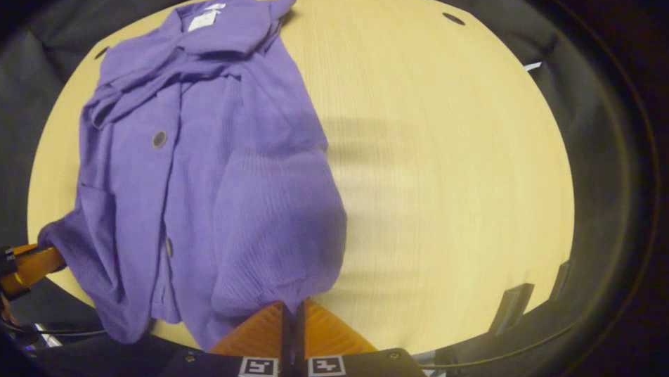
what is distance of the spot at (198,43) to the camera 162 mm
Can you tell how far the spot at (115,289) is from the camera? 123 mm
Which of the spot at (443,228) or the spot at (228,221) is the shorter distance from the camera? the spot at (228,221)
Is it the spot at (249,367) or the spot at (467,244) that's closer to the camera? the spot at (249,367)
Any idea how far the spot at (198,43) is from the spot at (249,367)? 302 mm
Can you measure the spot at (467,244) to the spot at (455,273)? 35 mm
How far does the spot at (455,273) lie from the point of view of this shot? 186 mm
